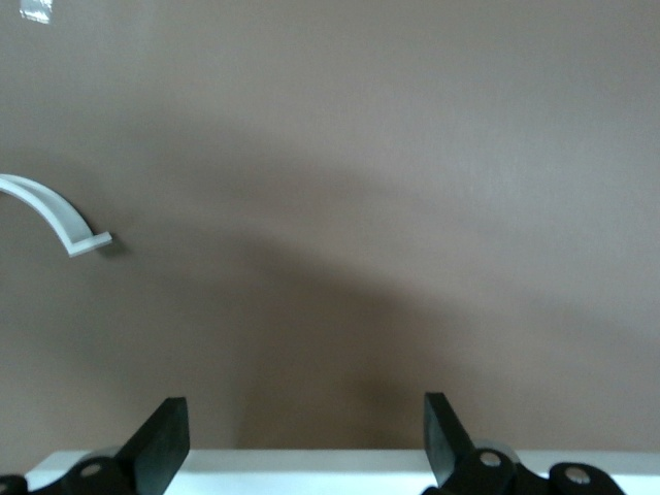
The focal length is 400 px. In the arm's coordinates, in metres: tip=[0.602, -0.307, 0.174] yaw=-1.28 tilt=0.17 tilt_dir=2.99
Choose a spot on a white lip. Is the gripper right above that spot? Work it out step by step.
White lip: at (330, 470)
Where the gripper would land: (336, 274)
Error right in the image: about 0.009 m
Error up in the image: about -0.021 m
Image right, in the arm's axes = (cos(yaw), sin(yaw)) = (cos(-1.28), sin(-1.28)) = (0.287, -0.958)
Image up, in the arm's axes = (-sin(yaw), cos(yaw)) = (0.958, 0.287)
Move = error right * image right + error up * image up = 0.009 * (0.287, -0.958) + (-0.021) * (0.958, 0.287) = (-0.018, -0.015) m
Target = tip + move = (0.602, -0.307) + (-0.018, -0.015) = (0.584, -0.322) m
Length of the move = sqrt((-0.018)^2 + (-0.015)^2) = 0.023 m
Lined up (within 0.02 m)? 0.023 >= 0.02, so no
